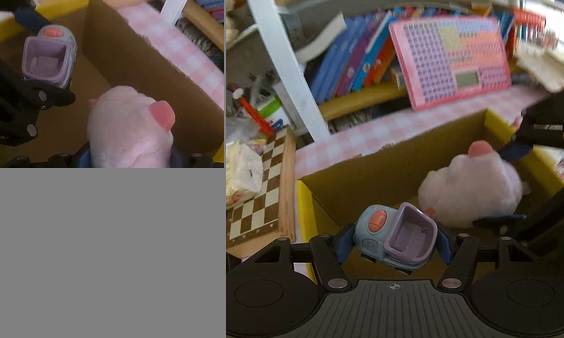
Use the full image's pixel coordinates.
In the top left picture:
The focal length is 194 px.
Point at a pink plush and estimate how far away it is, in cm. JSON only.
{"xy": [130, 145], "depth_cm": 11.1}
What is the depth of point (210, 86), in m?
0.346
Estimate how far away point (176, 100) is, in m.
0.196
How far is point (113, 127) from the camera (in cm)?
11.8
